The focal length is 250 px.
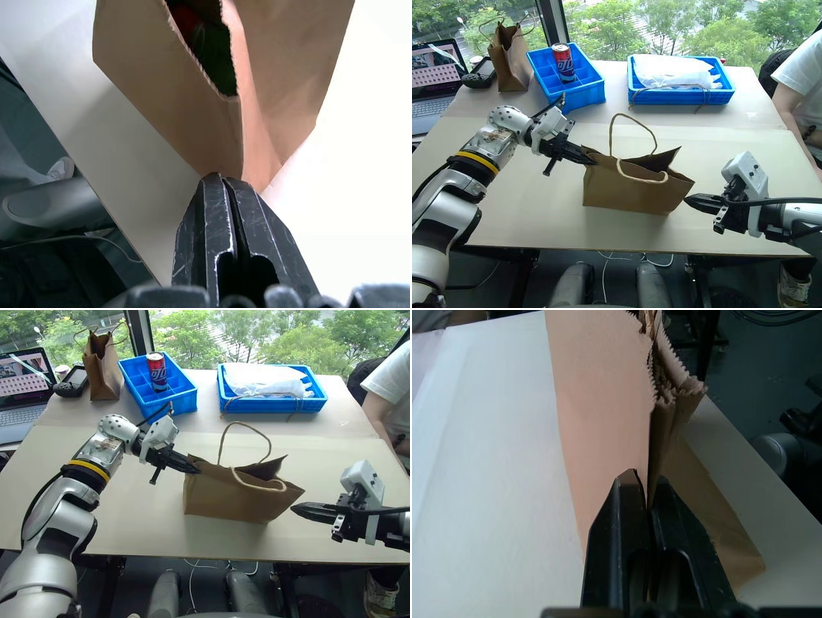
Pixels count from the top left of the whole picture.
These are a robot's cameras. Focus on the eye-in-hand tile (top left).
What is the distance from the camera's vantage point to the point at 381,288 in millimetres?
48

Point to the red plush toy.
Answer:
(188, 16)

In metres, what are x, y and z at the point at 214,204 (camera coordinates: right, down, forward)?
(0.003, 0.014, 0.068)

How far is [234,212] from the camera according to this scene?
0.223ft

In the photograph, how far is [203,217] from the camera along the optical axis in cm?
6.5

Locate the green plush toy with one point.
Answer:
(221, 68)

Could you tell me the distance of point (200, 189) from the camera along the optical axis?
75mm

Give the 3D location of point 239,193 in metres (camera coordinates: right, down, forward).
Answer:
(0.011, 0.011, 0.072)

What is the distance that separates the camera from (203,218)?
0.211 feet

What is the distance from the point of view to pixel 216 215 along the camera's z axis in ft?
0.213

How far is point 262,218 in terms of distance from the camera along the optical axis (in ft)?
0.213

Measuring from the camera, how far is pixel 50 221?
395mm
